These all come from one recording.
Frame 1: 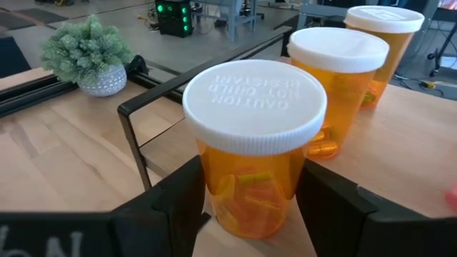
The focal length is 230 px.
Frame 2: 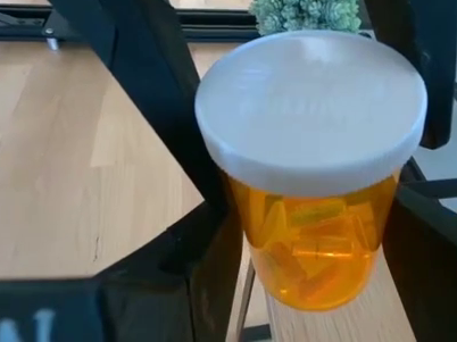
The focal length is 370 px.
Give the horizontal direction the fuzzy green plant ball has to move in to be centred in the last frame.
left

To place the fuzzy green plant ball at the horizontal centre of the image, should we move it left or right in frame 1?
right

